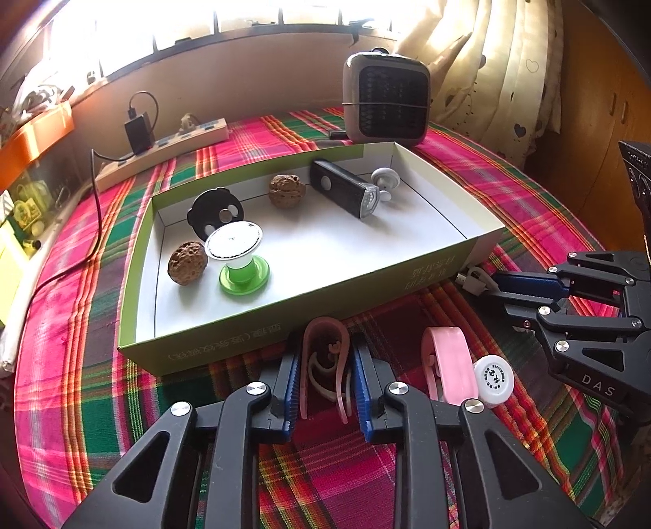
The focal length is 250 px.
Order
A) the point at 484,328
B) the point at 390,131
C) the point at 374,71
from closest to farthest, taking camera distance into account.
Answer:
the point at 484,328, the point at 374,71, the point at 390,131

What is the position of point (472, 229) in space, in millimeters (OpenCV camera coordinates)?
(117, -37, 172)

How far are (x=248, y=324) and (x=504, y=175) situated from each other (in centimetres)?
39.5

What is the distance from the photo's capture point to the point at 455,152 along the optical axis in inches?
12.66

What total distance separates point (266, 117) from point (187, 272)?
43.4 cm

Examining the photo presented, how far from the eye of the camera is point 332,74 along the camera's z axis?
44.4 cm

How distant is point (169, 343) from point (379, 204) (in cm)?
19.0

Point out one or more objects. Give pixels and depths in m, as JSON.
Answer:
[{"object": "power strip", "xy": [162, 147], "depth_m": 0.303}, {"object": "green-based spool", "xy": [240, 260], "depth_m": 0.133}, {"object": "lighter pink clip", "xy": [449, 366], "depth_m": 0.098}, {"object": "black lamp", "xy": [346, 191], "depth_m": 0.189}, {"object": "white-capped bottle", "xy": [494, 376], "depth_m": 0.096}, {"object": "dusty-pink clip", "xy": [327, 321], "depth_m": 0.119}]

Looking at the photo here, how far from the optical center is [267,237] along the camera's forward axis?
18.2 cm

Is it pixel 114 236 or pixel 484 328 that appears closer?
pixel 484 328

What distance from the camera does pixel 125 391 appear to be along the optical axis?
105mm

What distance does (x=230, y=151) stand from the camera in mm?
306

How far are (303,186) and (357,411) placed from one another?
0.166 metres

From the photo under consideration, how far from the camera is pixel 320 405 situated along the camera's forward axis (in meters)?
0.110

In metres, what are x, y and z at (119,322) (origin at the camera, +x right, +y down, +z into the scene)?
(-0.150, 0.033, 0.134)

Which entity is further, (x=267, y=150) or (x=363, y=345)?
(x=267, y=150)

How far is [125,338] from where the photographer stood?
0.300 ft

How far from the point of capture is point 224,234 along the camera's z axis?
5.37 inches
